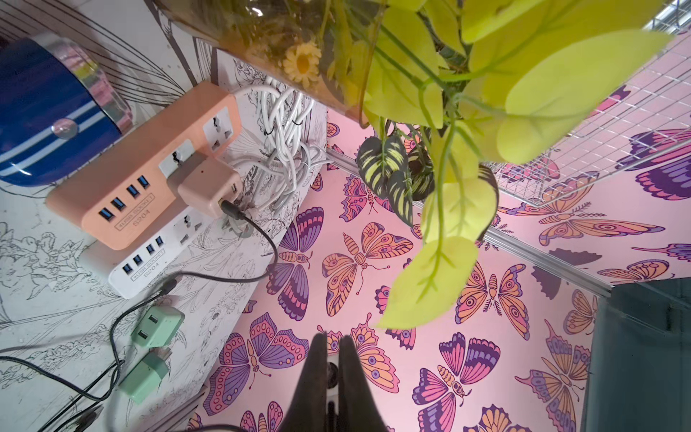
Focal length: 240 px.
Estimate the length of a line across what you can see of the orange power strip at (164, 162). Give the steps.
Physical size ≈ 15.5 cm
Opposite edges: (78, 226), (237, 109)
Apparent size = √((237 - 78)² + (226 - 109)²) = 197 px
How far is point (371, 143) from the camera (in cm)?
23.1
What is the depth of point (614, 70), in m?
0.08
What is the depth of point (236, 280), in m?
0.51
